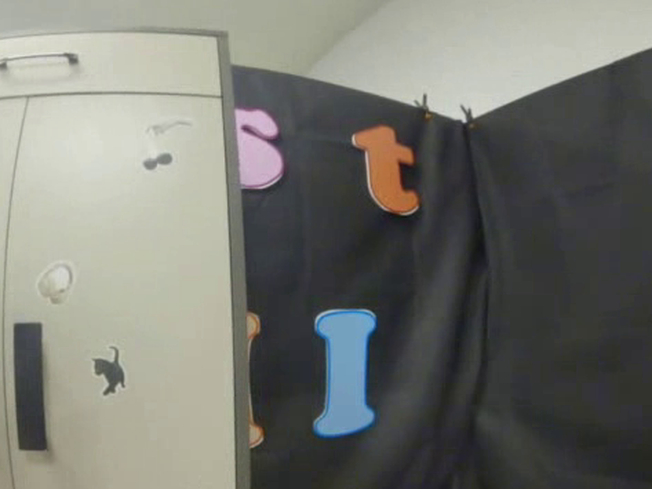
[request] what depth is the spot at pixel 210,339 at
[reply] It's 0.469 m away.
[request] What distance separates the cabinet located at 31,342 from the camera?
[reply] Somewhere near 0.370 m.
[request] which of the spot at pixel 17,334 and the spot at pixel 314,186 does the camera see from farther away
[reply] That's the spot at pixel 314,186.
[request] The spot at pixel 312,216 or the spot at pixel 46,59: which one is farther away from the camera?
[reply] The spot at pixel 312,216.
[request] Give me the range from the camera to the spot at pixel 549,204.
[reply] Looks like 1.086 m.
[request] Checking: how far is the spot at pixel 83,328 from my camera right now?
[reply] The camera is 0.407 m from the spot at pixel 83,328.
